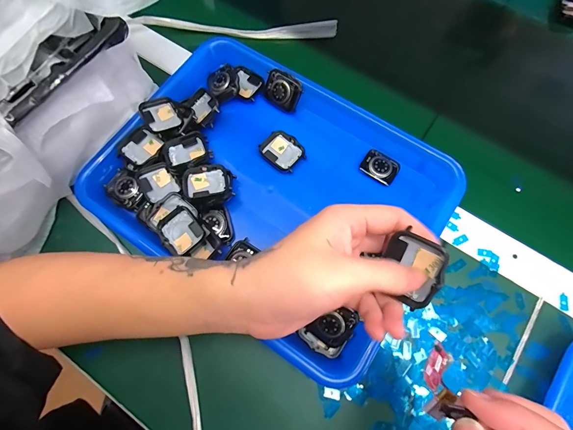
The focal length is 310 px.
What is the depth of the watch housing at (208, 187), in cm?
30.8
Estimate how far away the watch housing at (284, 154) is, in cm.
33.9
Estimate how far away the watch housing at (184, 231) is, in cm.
30.4
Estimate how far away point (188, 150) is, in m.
0.313
